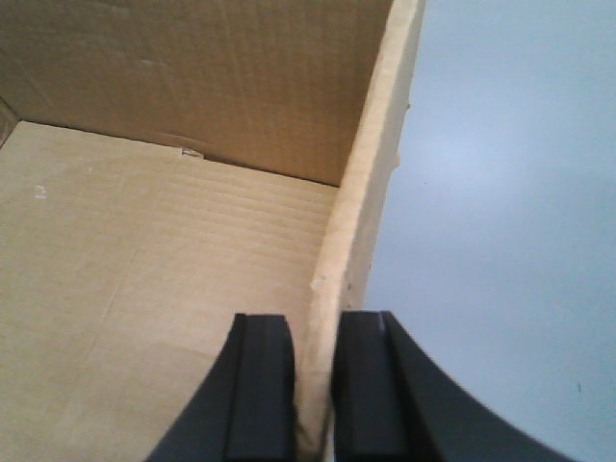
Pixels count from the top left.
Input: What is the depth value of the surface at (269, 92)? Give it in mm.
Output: about 267 millimetres
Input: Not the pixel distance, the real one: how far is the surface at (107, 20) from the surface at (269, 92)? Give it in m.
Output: about 0.092 metres
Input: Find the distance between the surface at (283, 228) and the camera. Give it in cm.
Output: about 32.1 centimetres
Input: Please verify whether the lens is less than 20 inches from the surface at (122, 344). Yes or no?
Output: yes
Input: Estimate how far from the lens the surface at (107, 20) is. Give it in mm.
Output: about 254 millimetres
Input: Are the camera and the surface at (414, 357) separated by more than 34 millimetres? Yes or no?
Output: yes
